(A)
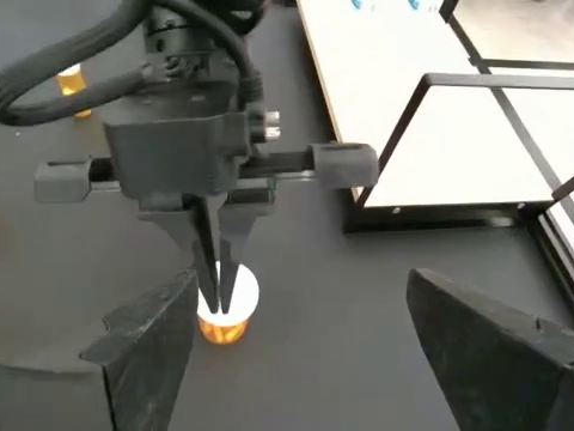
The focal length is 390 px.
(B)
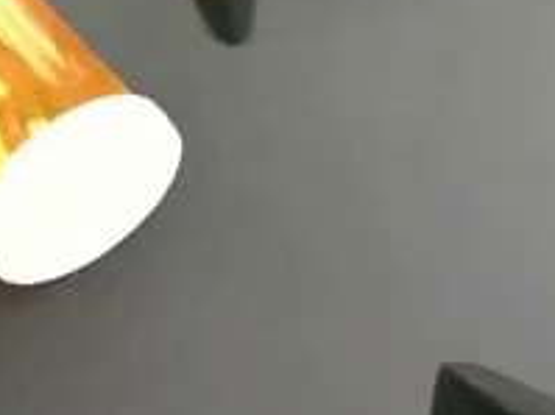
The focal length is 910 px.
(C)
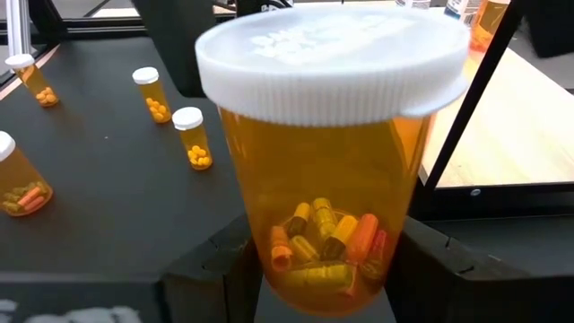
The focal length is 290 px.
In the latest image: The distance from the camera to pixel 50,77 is 17 inches.
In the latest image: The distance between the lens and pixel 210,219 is 10 inches.
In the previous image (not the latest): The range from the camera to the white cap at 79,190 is 7 inches.
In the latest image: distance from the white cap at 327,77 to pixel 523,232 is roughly 12 inches
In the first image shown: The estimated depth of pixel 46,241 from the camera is 13 inches.
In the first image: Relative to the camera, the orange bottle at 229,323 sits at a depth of 10 inches.
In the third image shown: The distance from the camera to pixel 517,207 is 10 inches.
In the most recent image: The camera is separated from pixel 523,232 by 10 inches.
